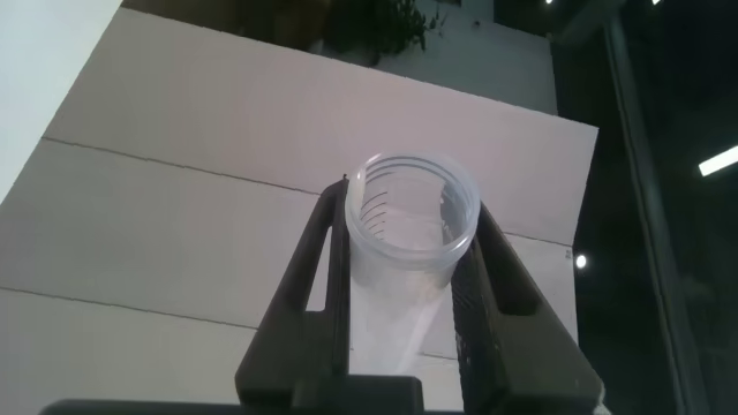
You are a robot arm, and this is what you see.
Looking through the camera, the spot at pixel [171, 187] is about 99.6 cm away.
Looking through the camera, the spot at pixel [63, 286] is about 86.6 cm away.
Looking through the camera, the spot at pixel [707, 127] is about 273.3 cm away.
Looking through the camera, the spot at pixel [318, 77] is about 109.8 cm away.
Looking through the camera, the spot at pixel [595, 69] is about 351.5 cm away.
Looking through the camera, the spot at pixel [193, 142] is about 103.9 cm away.
